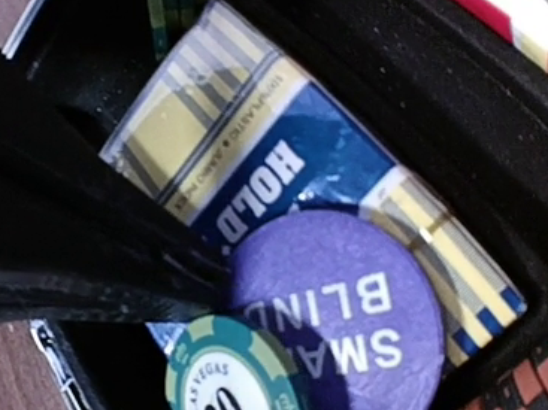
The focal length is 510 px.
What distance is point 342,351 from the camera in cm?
8.2

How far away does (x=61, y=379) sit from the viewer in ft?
0.47

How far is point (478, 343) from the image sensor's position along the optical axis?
7.5 centimetres

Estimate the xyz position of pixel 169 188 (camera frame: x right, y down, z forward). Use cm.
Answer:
(-2.3, -0.4, 10.9)

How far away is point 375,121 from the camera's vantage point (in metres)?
0.10

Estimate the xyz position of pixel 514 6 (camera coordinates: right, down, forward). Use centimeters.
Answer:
(4.2, -3.4, 7.6)

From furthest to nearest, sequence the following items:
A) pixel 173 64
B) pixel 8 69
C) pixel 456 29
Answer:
pixel 173 64
pixel 456 29
pixel 8 69

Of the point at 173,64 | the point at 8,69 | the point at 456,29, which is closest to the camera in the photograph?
the point at 8,69

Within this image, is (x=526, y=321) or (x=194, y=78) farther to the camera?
(x=194, y=78)

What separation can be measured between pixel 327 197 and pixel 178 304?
33 millimetres

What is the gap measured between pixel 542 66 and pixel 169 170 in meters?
0.08

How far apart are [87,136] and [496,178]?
117 millimetres

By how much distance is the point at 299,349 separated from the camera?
0.09 meters

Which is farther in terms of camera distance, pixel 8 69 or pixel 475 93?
pixel 475 93

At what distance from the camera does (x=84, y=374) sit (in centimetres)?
9.9

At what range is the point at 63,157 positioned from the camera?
7.2cm

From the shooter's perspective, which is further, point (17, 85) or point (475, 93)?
point (475, 93)

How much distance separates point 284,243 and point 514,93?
5.5 centimetres

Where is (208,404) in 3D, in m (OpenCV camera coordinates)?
(-0.012, 0.038, 0.090)

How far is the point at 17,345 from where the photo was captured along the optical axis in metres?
0.18

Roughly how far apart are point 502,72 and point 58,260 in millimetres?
85

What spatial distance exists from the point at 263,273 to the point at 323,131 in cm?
2.8

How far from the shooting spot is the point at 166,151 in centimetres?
11.1
